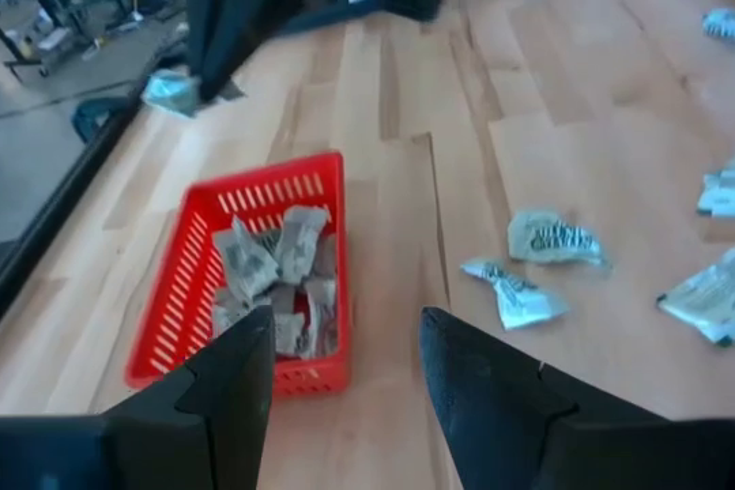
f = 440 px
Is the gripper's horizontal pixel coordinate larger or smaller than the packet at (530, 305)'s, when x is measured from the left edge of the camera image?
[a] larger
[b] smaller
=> [b]
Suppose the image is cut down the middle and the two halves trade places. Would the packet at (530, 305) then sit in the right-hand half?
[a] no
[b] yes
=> [a]
